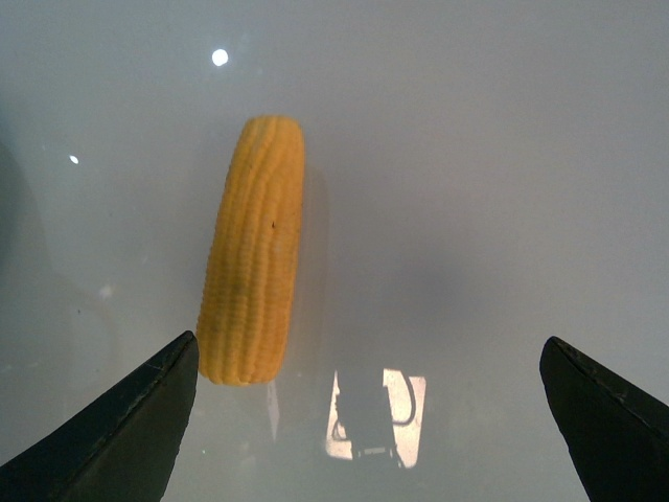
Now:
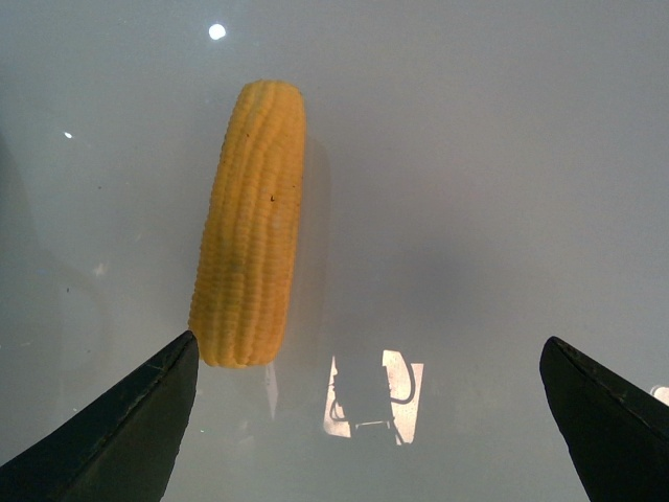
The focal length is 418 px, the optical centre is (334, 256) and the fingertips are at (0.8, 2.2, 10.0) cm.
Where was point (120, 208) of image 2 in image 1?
[129, 232]
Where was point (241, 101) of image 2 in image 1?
[245, 135]
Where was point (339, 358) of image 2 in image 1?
[340, 376]
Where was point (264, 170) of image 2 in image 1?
[266, 199]
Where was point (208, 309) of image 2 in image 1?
[213, 329]
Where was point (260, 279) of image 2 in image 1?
[262, 301]
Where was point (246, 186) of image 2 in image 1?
[249, 214]
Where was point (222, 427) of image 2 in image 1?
[224, 446]
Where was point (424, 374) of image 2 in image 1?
[425, 391]
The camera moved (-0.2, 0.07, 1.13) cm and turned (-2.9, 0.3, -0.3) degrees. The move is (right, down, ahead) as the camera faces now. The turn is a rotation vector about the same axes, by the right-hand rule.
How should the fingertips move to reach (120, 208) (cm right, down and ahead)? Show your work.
Same point in image 1: (129, 232)
Lens distortion: small
With the camera's turn undone = (129, 232) rotated by (2.9, -0.3, 0.3) degrees = (126, 210)
Parallax in x = 126 - 120 = 6 px, too small to triangulate
Estimated depth ≈ 26.3 cm
Right of the camera = (x - centre x) · depth / focal length = (120 - 334) · 26.3 / 418 = -13.5 cm
Down from the camera = (y - centre y) · depth / focal length = (208 - 256) · 26.3 / 418 = -3.0 cm
Offset = (right, down, depth) - fingertips = (-13.5, -3.0, 26.3) - (0.8, 2.2, 10.0) = (-14.3, -5.2, 16.3) cm
Would the fingertips close on that exact spot? no
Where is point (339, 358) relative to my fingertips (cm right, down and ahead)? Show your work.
Same point in image 1: (340, 376)
Lens distortion: small
With the camera's turn undone = (340, 376) rotated by (2.9, -0.3, 0.3) degrees = (337, 353)
Parallax in y = 353 - 358 = -5 px, too small to triangulate
Estimated depth ≈ 25.0 cm
Right of the camera = (x - centre x) · depth / focal length = (339 - 334) · 25.0 / 418 = 0.3 cm
Down from the camera = (y - centre y) · depth / focal length = (358 - 256) · 25.0 / 418 = 6.1 cm
Offset = (right, down, depth) - fingertips = (0.3, 6.1, 25.0) - (0.8, 2.2, 10.0) = (-0.5, 3.9, 15.0) cm
Would the fingertips close on that exact spot? no
